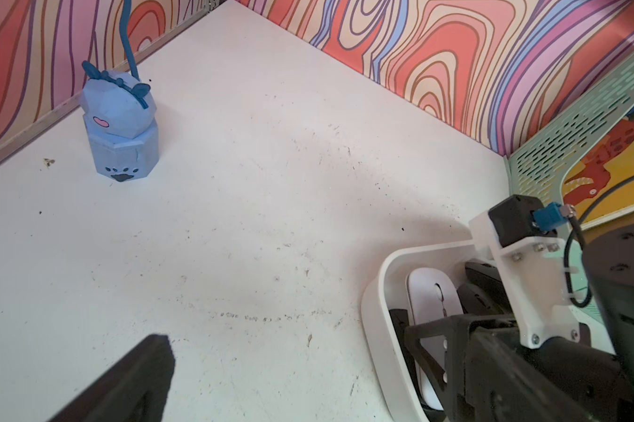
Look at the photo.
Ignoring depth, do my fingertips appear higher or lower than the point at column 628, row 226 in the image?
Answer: lower
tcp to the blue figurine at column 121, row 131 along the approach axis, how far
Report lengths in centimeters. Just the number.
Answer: 20.1
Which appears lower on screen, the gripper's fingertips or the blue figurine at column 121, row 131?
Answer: the gripper's fingertips
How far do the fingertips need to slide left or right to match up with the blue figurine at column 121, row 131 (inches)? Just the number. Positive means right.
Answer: -6.8
